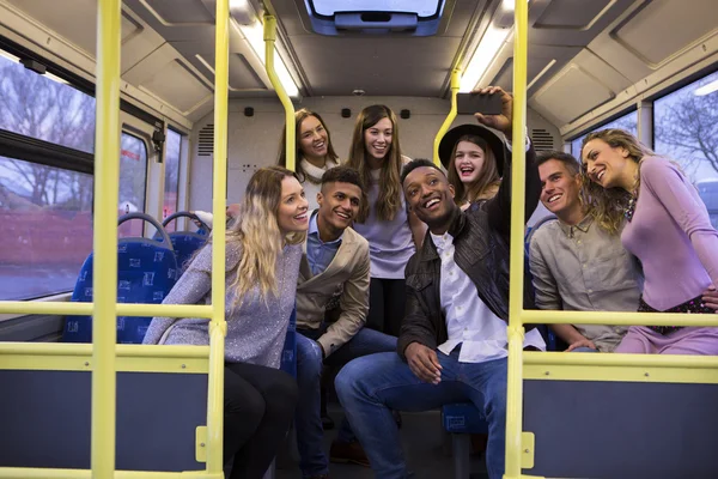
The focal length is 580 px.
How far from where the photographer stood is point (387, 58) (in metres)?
4.49

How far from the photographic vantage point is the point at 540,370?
1726mm

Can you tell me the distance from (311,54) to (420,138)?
201 centimetres

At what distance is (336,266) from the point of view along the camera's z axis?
279 centimetres

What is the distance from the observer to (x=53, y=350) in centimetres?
173

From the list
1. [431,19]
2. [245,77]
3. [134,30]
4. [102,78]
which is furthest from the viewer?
[245,77]

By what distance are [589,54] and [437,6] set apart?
222 centimetres

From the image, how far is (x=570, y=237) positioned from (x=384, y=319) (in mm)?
1197

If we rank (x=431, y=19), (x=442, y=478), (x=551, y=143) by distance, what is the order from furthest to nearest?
(x=551, y=143) → (x=431, y=19) → (x=442, y=478)

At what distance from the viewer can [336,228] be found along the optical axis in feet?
9.36

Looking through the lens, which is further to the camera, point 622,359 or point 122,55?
point 122,55

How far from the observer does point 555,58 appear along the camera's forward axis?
4.92 metres

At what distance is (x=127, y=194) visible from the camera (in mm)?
5105

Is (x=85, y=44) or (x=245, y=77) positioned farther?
(x=245, y=77)

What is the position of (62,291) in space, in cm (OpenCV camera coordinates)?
(-192, 34, 378)

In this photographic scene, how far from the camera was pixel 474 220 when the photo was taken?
2.39 metres

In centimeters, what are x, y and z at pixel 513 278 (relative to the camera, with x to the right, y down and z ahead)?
(44, 11, 165)

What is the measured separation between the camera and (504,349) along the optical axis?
87.1 inches

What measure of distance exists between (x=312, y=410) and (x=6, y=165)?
206 cm

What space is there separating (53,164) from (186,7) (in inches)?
53.1

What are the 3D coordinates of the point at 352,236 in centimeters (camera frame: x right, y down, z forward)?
(-3, -1, 288)

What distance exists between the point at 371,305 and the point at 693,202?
1783 millimetres

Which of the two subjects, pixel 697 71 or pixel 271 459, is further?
pixel 697 71
